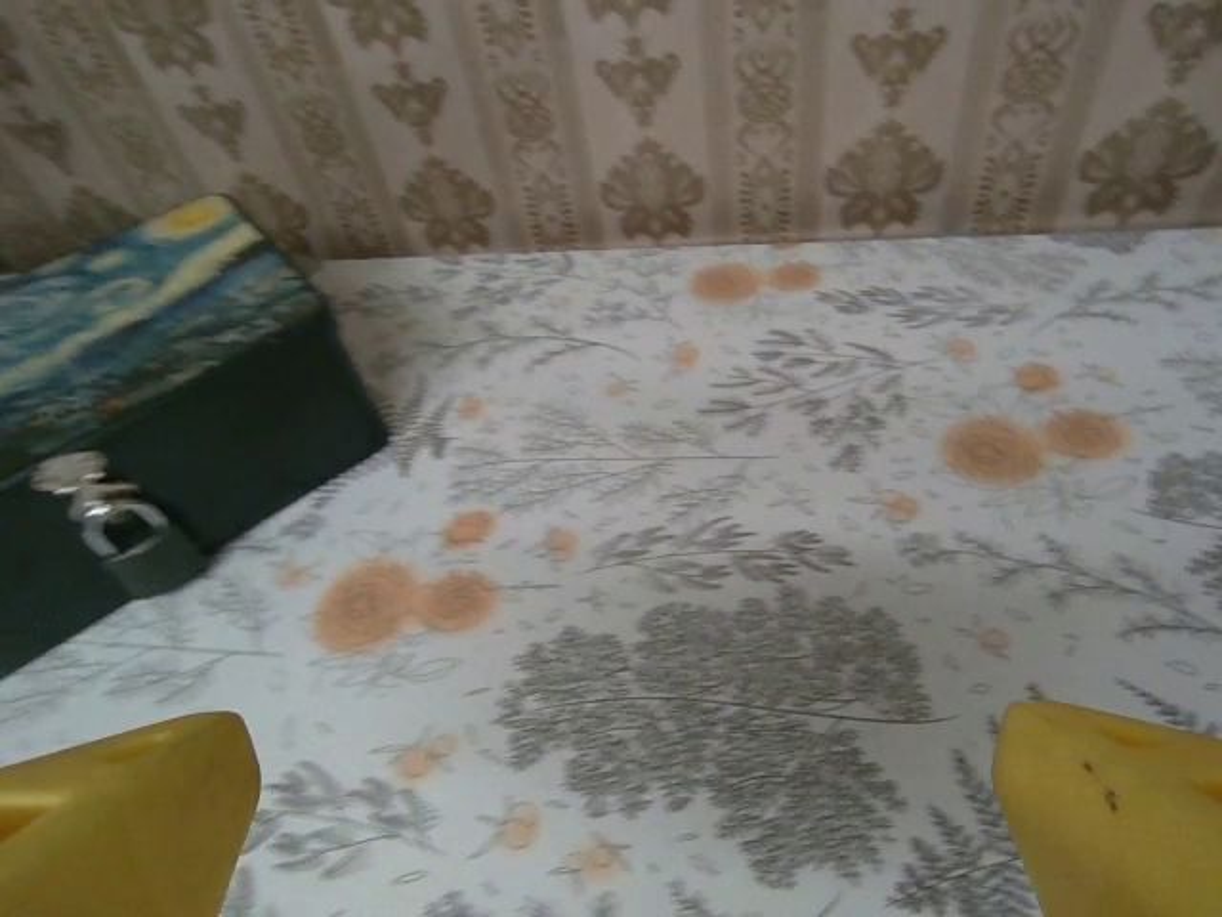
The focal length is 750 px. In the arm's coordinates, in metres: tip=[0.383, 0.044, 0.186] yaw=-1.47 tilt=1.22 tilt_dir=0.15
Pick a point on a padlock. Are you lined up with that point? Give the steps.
Padlock: pixel (123, 533)
Where the gripper would land if lowered vertically: below the image
Offset right in the image ≈ -0.233 m
Offset up in the image ≈ 0.162 m
Image right, in the arm's axes = (cos(yaw), sin(yaw)) = (cos(-1.47), sin(-1.47)) = (0.101, -0.995)
Image up, in the arm's axes = (-sin(yaw), cos(yaw)) = (0.995, 0.101)
Move = offset right × image right + offset up × image up = -0.233 × (0.101, -0.995) + 0.162 × (0.995, 0.101) = (0.138, 0.248) m
New position = tip + move = (0.383, 0.044) + (0.138, 0.248) = (0.521, 0.292) m
Distance to move = √(0.138² + 0.248²) = 0.284 m
Lined up (within 0.02 m)? 0.284 ≥ 0.02, so no
